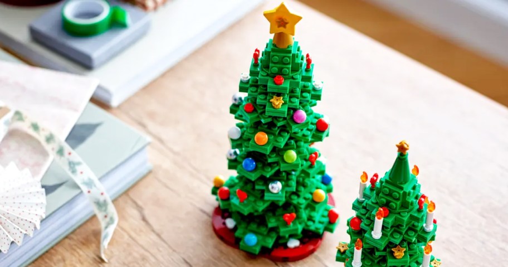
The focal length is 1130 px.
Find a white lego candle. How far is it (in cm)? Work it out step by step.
Pixel: (378, 224)
Opposite edges: (376, 238), (380, 208)
Span in pixels = √((380 − 376)² + (238 − 208)²) = 30 px
Real span ≈ 1.9 cm
Depth = focal length × real span / span in pixels = 1130 × 1.9 / 30 = 71.6 cm
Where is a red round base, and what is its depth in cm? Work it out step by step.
Pixel: (276, 251)
Opposite edges: (214, 229), (316, 248)
Span in pixels = √((316 − 214)² + (248 − 229)²) = 104 px
Real span ≈ 7.1 cm
Depth = focal length × real span / span in pixels = 1130 × 7.1 / 104 = 77.1 cm
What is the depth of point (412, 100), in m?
0.89
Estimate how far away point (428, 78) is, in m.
0.91
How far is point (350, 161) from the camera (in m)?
0.84
